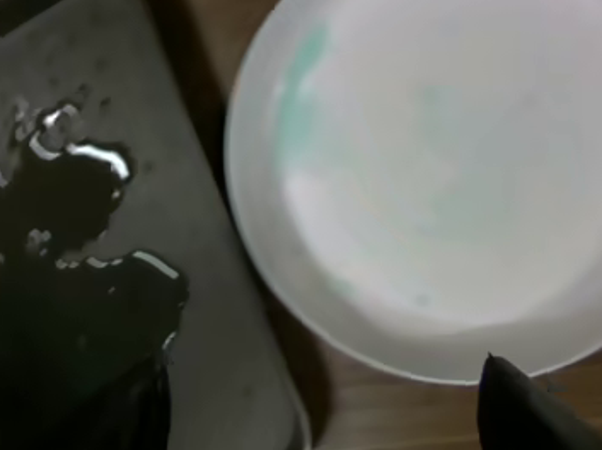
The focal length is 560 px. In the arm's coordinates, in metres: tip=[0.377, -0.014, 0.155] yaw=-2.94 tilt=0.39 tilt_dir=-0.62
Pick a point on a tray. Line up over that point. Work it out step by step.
Tray: at (58, 43)
Spot straight below the gripper: (421, 205)
Error right in the image: about -0.195 m
Error up in the image: about 0.075 m
Image right, in the arm's axes = (cos(yaw), sin(yaw)) = (cos(-2.94), sin(-2.94)) = (-0.980, -0.200)
Image up, in the arm's axes = (-sin(yaw), cos(yaw)) = (0.200, -0.980)
Move = error right * image right + error up * image up = -0.195 * (-0.980, -0.200) + 0.075 * (0.200, -0.980) = (0.206, -0.034) m
Goal = tip + move = (0.377, -0.014) + (0.206, -0.034) = (0.583, -0.048) m
Distance to move = sqrt(0.206^2 + (-0.034)^2) = 0.209 m
Lined up before the move (within 0.02 m)? 0.209 >= 0.02, so no
